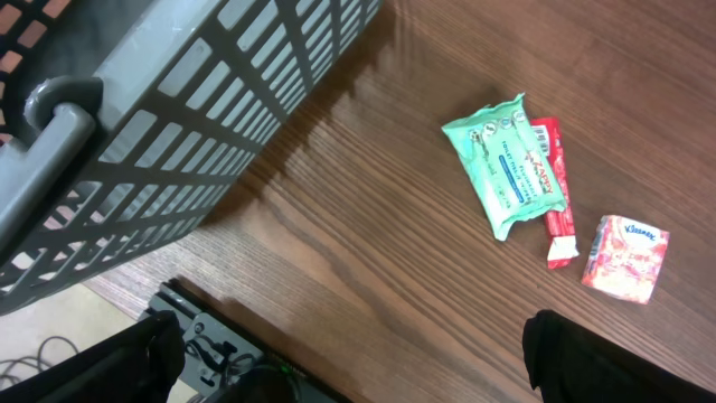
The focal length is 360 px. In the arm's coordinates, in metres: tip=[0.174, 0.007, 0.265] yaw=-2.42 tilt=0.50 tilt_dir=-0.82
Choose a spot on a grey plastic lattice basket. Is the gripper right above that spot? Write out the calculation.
Grey plastic lattice basket: at (120, 166)
Going straight down, the gripper lands at: (361, 246)
Offset right in the picture ≈ -0.102 m
Offset up in the picture ≈ 0.051 m
Picture right, in the arm's axes = (cos(yaw), sin(yaw)) = (cos(-2.42), sin(-2.42)) = (-0.751, -0.661)
Picture up, in the arm's axes = (-sin(yaw), cos(yaw)) = (0.661, -0.751)
Move = offset right · picture right + offset up · picture up = -0.102 · (-0.751, -0.661) + 0.051 · (0.661, -0.751) = (0.110, 0.029) m
Goal = tip + move = (0.174, 0.007) + (0.110, 0.029) = (0.284, 0.036) m
Length of the move = √(0.110² + 0.029²) = 0.114 m
Lined up (within 0.02 m)? 0.114 ≥ 0.02, so no
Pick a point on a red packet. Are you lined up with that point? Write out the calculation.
Red packet: at (545, 127)
Going straight down, the gripper lands at: (361, 246)
Offset right in the picture ≈ 0.185 m
Offset up in the picture ≈ 0.125 m
Picture right, in the arm's axes = (cos(yaw), sin(yaw)) = (cos(-2.42), sin(-2.42)) = (-0.751, -0.661)
Picture up, in the arm's axes = (-sin(yaw), cos(yaw)) = (0.661, -0.751)
Move = offset right · picture right + offset up · picture up = 0.185 · (-0.751, -0.661) + 0.125 · (0.661, -0.751) = (-0.056, -0.216) m
Goal = tip + move = (0.174, 0.007) + (-0.056, -0.216) = (0.118, -0.209) m
Length of the move = √((-0.056)² + (-0.216)²) = 0.223 m
Lined up (within 0.02 m)? 0.223 ≥ 0.02, so no
